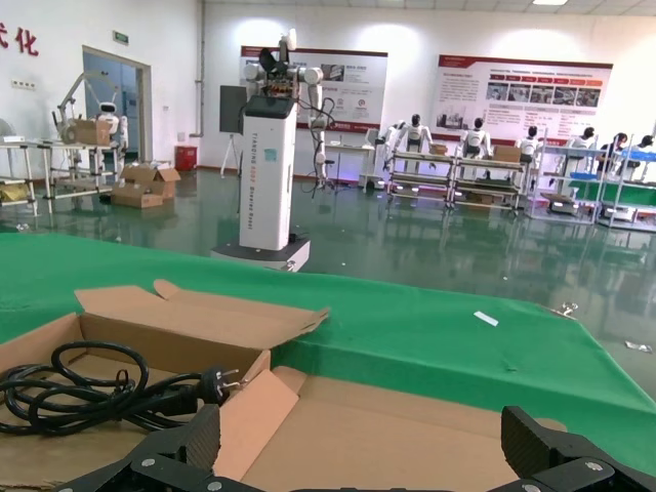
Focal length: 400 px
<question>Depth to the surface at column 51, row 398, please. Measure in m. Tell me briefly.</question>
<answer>The camera is 0.40 meters from the surface at column 51, row 398.</answer>
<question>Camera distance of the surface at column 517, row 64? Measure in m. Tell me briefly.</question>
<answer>Its depth is about 5.87 meters.</answer>
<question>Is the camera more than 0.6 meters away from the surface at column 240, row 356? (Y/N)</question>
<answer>N</answer>
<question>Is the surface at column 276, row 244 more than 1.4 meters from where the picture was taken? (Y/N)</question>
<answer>Y</answer>
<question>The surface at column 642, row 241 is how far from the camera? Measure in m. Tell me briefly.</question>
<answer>Close to 4.81 meters.</answer>
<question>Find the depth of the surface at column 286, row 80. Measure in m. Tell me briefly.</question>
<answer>Around 2.52 meters.</answer>
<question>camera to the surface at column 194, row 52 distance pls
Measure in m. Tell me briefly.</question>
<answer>The surface at column 194, row 52 sits about 6.71 meters away.</answer>
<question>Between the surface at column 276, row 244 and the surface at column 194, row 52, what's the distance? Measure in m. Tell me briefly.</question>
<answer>Roughly 5.55 meters in a straight line.</answer>
